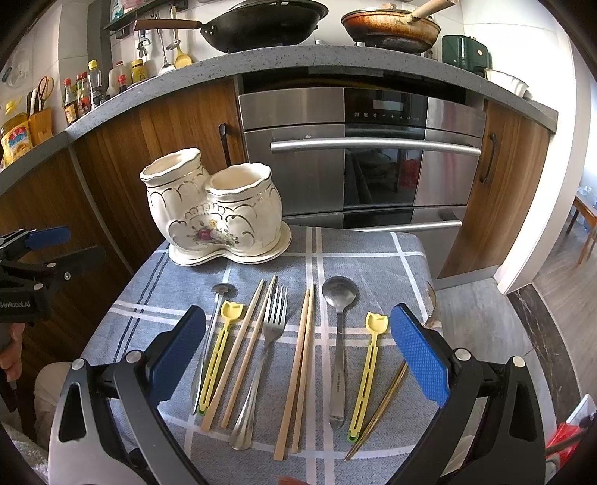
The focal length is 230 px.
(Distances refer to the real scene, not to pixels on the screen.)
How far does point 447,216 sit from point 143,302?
726mm

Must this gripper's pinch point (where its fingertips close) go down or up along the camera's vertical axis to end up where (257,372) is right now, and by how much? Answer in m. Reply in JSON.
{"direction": "down", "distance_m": 0.087}

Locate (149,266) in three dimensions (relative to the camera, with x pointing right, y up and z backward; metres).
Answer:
(-0.240, -0.037, -0.320)

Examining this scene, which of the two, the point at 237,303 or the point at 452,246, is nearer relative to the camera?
the point at 237,303

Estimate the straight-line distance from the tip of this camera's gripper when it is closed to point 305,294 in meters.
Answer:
0.137

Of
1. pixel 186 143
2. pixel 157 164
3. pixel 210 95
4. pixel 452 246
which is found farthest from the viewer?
pixel 452 246

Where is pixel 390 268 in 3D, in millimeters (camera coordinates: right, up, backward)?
(125, -31, -284)

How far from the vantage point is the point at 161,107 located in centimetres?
33.9

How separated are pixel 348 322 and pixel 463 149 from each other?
1.520ft

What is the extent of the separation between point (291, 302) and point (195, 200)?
162mm

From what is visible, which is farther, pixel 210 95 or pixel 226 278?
pixel 210 95

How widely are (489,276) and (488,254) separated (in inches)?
8.16

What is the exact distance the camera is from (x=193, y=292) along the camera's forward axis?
278 mm

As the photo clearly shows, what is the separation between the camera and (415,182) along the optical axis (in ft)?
1.603

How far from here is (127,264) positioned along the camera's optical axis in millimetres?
595

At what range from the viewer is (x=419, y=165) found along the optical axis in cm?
45.9

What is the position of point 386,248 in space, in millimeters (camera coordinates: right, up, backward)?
(131, -5, -314)

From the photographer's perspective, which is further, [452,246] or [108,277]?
[452,246]

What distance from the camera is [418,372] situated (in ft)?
0.238

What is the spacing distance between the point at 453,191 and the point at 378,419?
0.578m

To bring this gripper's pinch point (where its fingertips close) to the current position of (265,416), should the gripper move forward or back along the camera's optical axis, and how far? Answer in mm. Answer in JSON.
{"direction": "forward", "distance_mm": 31}

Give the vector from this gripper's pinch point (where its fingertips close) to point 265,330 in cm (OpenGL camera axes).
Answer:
(-3.3, -5.5, -10.4)

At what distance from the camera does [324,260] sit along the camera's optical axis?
30.6 centimetres

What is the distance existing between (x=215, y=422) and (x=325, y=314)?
0.163m

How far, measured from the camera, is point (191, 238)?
0.268 m

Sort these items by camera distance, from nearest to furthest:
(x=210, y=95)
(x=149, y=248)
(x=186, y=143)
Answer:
(x=210, y=95) → (x=186, y=143) → (x=149, y=248)

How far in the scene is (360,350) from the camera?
0.204 m
